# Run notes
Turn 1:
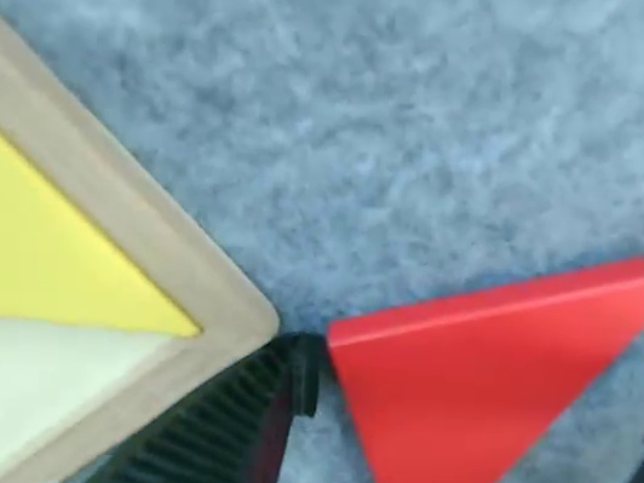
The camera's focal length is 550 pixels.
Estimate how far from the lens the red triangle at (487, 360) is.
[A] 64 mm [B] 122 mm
B

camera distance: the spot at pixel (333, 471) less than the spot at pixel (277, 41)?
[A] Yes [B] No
B

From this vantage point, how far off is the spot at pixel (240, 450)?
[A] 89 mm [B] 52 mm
A

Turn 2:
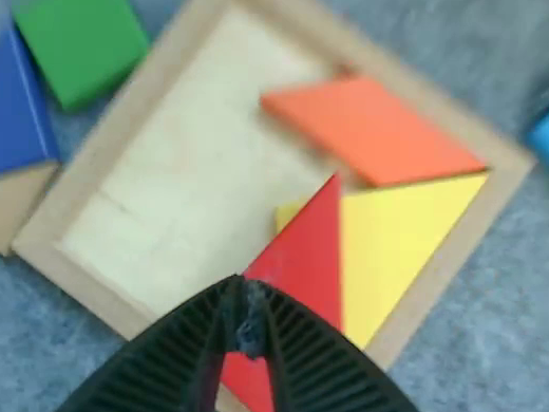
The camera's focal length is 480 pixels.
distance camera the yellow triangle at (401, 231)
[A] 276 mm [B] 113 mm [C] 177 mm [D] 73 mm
C

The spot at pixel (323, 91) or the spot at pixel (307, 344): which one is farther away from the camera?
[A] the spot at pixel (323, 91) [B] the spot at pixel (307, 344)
A

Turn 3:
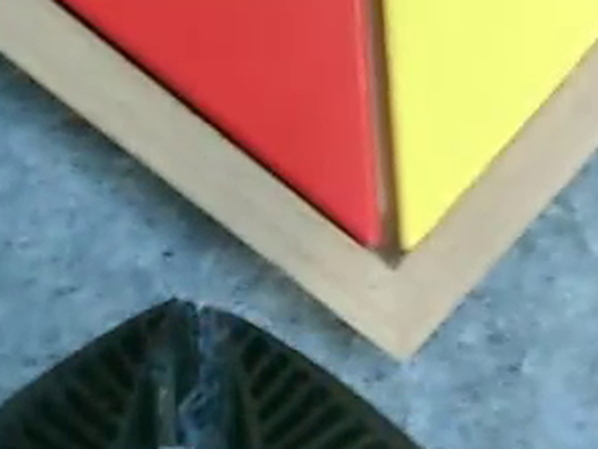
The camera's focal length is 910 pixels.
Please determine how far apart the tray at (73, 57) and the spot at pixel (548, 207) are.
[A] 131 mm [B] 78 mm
B

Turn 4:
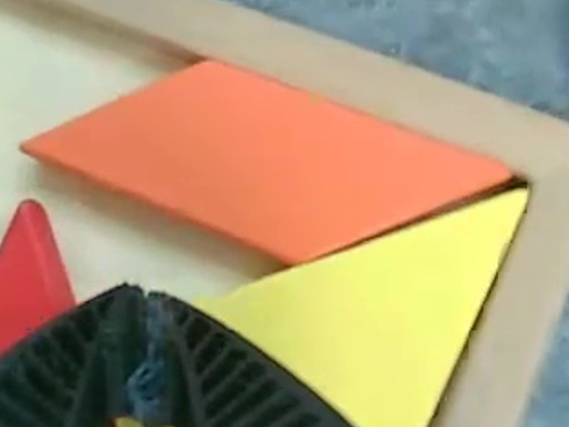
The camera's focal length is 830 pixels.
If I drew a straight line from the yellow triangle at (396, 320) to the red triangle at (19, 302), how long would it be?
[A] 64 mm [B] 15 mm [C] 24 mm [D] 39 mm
A

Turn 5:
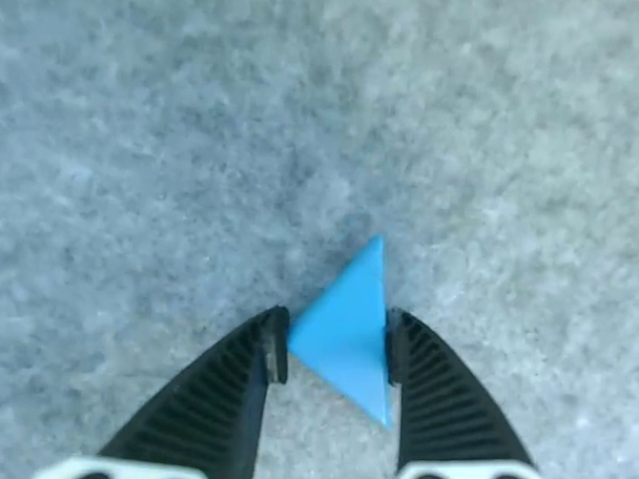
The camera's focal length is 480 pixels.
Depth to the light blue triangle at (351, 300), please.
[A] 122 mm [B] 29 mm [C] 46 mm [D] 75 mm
A

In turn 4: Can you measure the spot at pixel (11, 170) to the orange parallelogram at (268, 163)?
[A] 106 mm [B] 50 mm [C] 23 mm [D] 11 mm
B

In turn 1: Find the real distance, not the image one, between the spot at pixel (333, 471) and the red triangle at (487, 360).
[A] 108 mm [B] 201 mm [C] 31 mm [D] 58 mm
D

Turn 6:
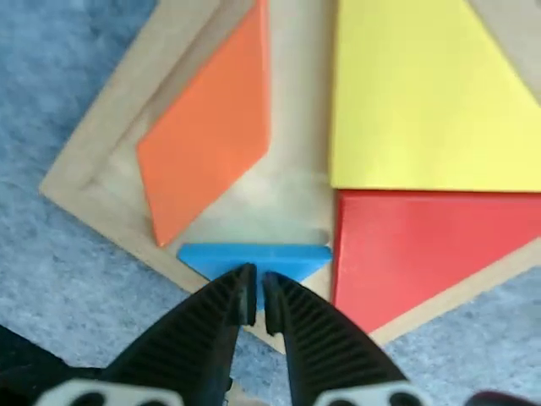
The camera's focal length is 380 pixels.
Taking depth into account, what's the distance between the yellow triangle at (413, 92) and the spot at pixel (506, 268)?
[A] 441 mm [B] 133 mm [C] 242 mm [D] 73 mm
D

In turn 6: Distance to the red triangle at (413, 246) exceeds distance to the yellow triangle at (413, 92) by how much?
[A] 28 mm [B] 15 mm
A

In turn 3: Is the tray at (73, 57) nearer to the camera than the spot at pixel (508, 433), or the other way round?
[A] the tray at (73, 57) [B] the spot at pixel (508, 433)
A

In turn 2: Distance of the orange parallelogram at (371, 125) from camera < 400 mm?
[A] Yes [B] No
A

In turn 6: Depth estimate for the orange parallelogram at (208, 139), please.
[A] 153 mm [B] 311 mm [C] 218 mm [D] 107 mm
D

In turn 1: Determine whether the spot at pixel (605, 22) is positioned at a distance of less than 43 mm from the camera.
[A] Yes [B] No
B

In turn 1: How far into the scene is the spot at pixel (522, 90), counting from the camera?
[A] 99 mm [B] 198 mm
A

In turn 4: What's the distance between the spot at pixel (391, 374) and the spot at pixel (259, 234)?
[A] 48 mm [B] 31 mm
B

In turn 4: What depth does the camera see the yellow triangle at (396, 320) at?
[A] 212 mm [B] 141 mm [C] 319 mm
B

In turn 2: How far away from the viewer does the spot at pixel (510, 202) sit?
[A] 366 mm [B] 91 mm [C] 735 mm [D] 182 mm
D

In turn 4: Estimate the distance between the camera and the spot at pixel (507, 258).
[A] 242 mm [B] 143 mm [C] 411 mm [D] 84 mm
B

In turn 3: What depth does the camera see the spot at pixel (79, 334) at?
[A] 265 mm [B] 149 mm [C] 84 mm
B

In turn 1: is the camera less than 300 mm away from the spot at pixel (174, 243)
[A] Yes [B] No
A

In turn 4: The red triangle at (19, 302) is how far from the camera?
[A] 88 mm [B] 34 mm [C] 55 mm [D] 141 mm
D

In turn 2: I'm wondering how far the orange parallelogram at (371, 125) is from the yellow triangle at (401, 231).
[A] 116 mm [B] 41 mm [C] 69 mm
B

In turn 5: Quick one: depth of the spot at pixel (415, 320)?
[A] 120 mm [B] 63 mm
A

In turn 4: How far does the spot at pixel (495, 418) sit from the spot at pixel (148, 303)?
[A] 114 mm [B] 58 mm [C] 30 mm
B

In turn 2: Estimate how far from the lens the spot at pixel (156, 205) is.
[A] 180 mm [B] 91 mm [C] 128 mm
A

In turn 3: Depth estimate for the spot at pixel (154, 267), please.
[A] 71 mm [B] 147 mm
B

